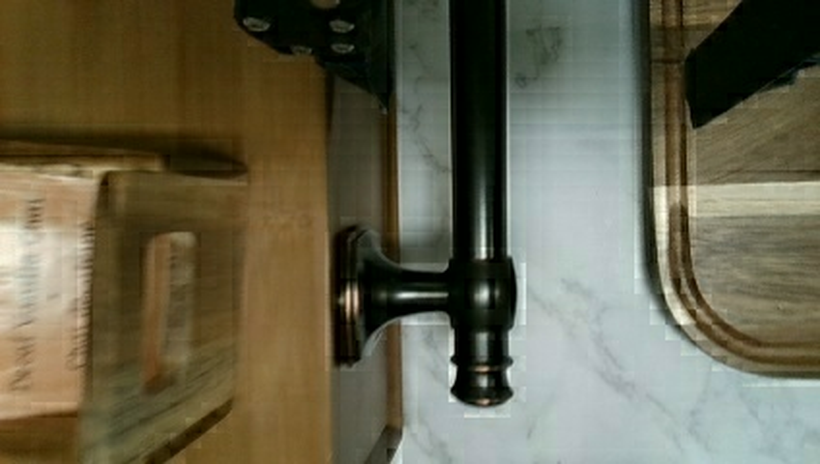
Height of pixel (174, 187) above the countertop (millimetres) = 170
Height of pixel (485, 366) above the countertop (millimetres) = 83
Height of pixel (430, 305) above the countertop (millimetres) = 83
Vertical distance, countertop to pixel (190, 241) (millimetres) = 160
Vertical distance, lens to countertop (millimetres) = 309
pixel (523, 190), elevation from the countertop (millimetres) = 0
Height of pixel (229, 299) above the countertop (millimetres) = 137
